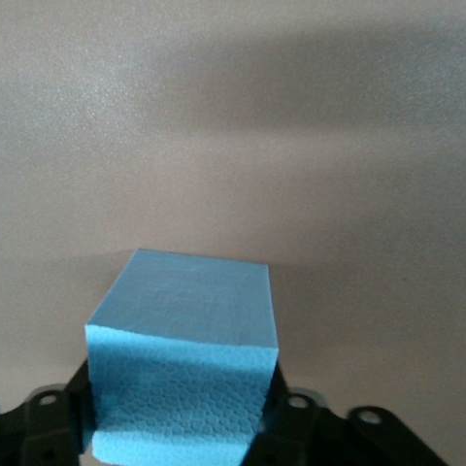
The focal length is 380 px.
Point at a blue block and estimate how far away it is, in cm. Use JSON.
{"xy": [181, 335], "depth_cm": 11.3}
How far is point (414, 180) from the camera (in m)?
0.143
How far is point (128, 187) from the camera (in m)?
0.156
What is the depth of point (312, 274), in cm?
16.0
